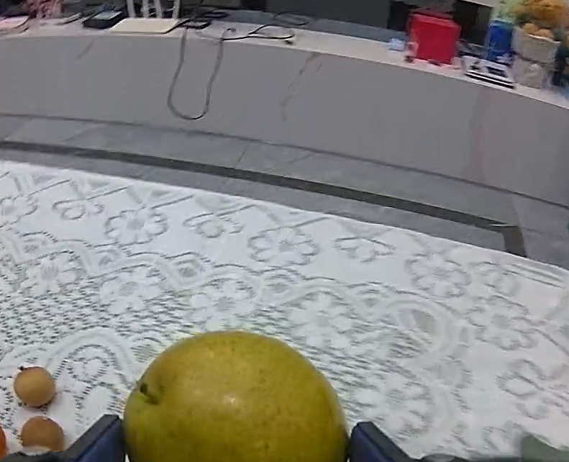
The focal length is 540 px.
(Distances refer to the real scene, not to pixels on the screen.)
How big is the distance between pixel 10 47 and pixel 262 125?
0.901 m

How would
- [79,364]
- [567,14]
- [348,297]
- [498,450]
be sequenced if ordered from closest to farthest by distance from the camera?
[498,450] < [79,364] < [348,297] < [567,14]

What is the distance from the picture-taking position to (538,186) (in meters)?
1.469

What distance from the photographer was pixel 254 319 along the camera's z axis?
0.395 meters

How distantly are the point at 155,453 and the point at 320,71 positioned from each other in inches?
56.24

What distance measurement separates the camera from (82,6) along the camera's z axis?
1750mm

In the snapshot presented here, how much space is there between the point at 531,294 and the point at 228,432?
406mm

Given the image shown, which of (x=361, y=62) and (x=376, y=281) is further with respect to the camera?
(x=361, y=62)

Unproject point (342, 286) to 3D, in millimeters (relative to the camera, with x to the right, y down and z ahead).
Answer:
(47, 45, 435)

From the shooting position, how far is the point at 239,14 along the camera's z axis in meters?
1.672

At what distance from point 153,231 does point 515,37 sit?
54.44 inches

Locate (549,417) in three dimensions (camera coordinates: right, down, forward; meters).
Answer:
(0.192, 0.125, 0.334)

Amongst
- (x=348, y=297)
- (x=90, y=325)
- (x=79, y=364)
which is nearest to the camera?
(x=79, y=364)

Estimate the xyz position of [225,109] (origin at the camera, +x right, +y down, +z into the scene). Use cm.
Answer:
(-16.9, -36.0, 156.5)

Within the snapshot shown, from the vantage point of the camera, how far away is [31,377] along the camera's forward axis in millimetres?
302

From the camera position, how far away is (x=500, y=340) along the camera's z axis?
1.310 feet

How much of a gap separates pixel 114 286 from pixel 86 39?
1367 millimetres

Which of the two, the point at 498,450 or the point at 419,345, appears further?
the point at 419,345

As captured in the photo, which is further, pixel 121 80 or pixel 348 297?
pixel 121 80

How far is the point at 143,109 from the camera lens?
5.293 ft

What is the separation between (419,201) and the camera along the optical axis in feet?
4.645

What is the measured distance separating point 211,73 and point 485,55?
0.829 m

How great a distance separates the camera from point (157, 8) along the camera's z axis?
1.622 meters
